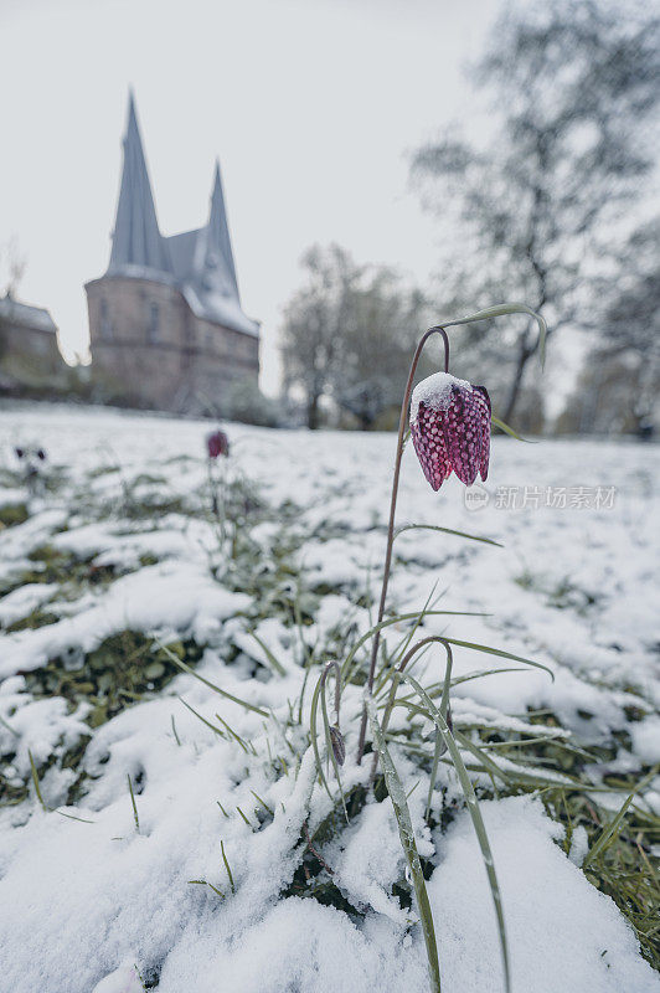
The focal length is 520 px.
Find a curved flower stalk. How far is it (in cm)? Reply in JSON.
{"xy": [439, 452], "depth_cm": 21.8}
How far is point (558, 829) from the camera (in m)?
0.23
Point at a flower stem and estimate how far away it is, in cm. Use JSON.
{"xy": [391, 515], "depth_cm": 21.9}
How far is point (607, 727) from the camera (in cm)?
24.5
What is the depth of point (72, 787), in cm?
23.2
